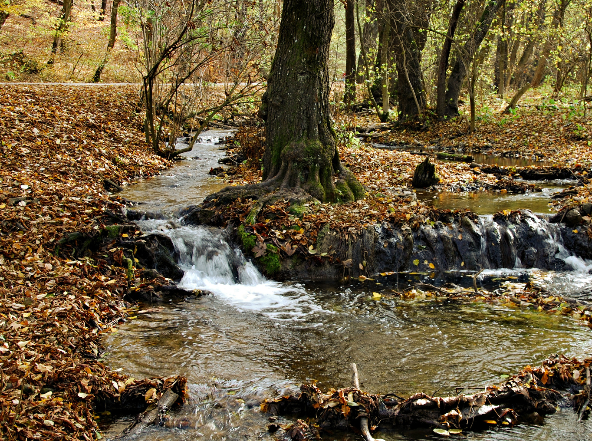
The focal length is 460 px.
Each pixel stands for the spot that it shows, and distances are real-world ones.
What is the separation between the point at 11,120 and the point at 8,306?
8330 millimetres

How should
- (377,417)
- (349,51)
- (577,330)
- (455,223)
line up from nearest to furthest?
(377,417) < (577,330) < (455,223) < (349,51)

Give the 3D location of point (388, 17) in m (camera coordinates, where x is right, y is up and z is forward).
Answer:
(3.84, 8.41, 19.13)

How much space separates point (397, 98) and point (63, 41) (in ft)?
66.3

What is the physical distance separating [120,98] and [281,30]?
402 inches

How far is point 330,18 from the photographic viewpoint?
340 inches

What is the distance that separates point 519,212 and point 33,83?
1934cm

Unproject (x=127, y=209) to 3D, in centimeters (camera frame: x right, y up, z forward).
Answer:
(-311, 20, 858)

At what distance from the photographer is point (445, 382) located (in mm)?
4352

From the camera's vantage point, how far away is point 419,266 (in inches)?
304

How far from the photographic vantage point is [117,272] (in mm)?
6760

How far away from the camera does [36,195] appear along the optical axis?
8.21 m

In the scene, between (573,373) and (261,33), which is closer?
(573,373)

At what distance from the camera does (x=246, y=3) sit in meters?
11.5

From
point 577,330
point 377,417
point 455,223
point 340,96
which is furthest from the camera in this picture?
point 340,96

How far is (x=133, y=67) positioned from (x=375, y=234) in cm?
1727

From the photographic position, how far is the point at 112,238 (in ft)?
23.9

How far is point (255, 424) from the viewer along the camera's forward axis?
3813 millimetres

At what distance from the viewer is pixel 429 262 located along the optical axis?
778 cm

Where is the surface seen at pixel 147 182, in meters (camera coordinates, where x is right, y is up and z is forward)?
(-3.75, 0.95, 11.74)

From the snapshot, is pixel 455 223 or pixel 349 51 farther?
pixel 349 51

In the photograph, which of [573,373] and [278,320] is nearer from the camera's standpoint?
[573,373]

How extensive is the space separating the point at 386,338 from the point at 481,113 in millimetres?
18250
